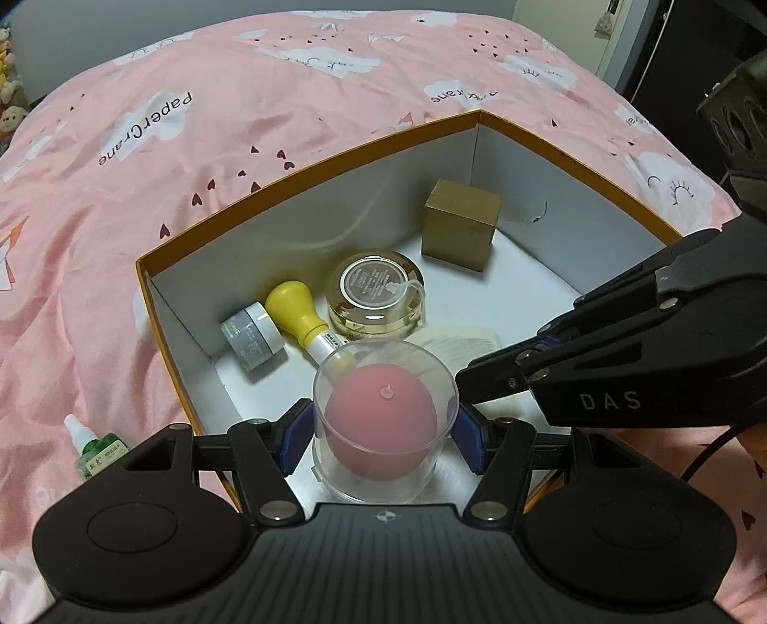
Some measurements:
<question>If the robot turned its wrist camera as little as possible so that the green-labelled bottle at [97, 453] ended up dead centre, would it turn left or right?</question>
<answer>left</answer>
<question>Is there more horizontal room between the green-labelled bottle at [97, 453] and the right edge of the photo than between it and the left edge?</question>
<answer>yes</answer>
